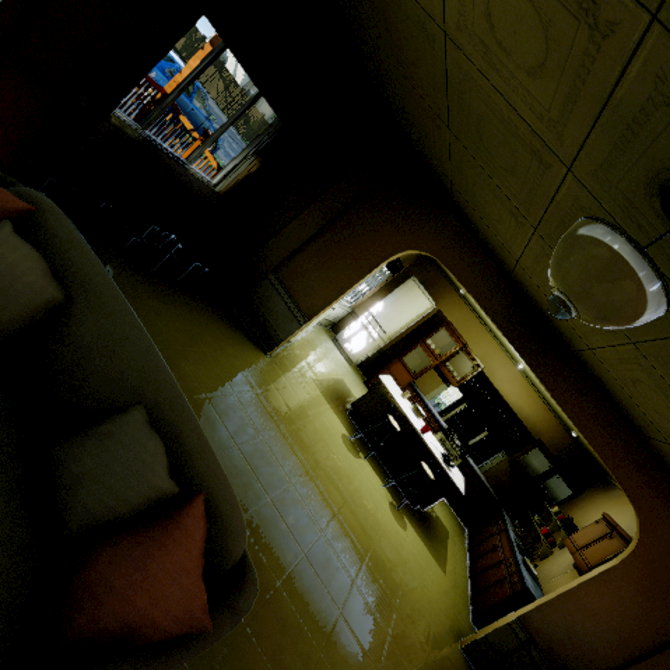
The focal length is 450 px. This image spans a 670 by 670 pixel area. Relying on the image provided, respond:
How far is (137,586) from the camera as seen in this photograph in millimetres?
1220

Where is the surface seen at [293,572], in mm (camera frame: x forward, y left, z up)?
(3142, 307, -1724)

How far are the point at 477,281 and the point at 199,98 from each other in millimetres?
24887

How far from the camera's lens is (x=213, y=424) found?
3.55 m

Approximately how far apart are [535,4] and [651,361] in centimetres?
228

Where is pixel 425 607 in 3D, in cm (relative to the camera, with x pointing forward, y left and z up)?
(471, -98, -296)

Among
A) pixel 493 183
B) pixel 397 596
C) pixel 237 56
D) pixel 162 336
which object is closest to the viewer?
pixel 493 183

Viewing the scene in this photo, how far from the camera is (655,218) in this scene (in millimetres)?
1921

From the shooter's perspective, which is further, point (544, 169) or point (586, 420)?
point (586, 420)

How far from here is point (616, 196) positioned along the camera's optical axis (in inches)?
81.5

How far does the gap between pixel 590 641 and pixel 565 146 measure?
491 cm

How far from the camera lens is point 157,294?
13.9ft

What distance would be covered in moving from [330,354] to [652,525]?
567cm

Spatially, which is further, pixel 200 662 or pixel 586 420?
pixel 586 420

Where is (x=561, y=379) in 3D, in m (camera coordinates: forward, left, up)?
(4.77, -2.38, -0.48)

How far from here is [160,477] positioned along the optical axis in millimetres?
1433

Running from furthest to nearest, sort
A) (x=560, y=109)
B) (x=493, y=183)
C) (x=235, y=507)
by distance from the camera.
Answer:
(x=493, y=183) > (x=560, y=109) > (x=235, y=507)

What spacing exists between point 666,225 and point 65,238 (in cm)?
244

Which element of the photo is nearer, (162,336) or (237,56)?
(162,336)

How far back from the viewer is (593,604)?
452 cm

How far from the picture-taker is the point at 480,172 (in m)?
3.48

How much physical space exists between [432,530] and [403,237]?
14.8ft

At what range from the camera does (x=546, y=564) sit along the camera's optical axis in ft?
23.0
